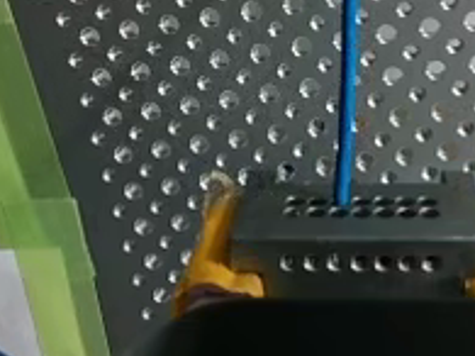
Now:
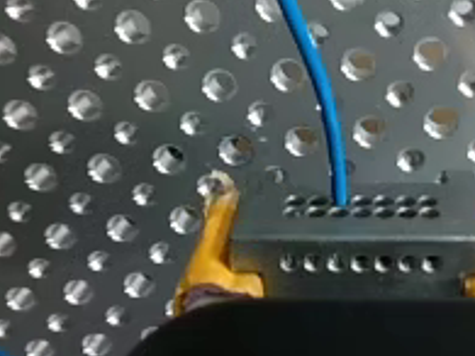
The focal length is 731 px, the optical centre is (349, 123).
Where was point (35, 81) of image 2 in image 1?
[257, 157]
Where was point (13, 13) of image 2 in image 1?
[249, 119]
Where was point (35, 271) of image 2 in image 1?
hidden
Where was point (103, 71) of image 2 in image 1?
[298, 152]
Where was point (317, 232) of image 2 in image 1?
moved
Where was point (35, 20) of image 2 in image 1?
[261, 123]
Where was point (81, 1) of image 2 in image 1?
[289, 113]
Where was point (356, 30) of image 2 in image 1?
[447, 132]
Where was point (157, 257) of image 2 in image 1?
hidden
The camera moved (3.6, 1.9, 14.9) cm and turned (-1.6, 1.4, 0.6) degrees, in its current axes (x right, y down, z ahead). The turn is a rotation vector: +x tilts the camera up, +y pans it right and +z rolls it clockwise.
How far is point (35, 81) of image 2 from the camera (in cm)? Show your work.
Same point in image 1: (257, 157)
Lens distortion: small
Without the rotation = (257, 157) rotated by (1.6, -1.4, -0.6) degrees = (239, 138)
Parallax in x = 239 − 35 = 204 px
Pixels from centre = 239 − 349 = -110 px
Depth = (focal length × move right − pixels from centre × move ahead) ÷ parallax = (731 × 3.6 − (-110) × 14.9) ÷ 204 = (2631.6 − (-1639)) ÷ 204 = 4270.6 ÷ 204 = 20.9 cm
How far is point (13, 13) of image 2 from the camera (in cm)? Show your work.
Same point in image 1: (249, 119)
Lens distortion: small
Without the rotation = (249, 119) rotated by (1.6, -1.4, -0.6) degrees = (231, 100)
Parallax in x = 231 − 13 = 218 px
Pixels from centre = 231 − 349 = -118 px
Depth = (focal length × move right − pixels from centre × move ahead) ÷ parallax = (731 × 3.6 − (-118) × 14.9) ÷ 218 = (2631.6 − (-1758.2)) ÷ 218 = 4389.8 ÷ 218 = 20.1 cm
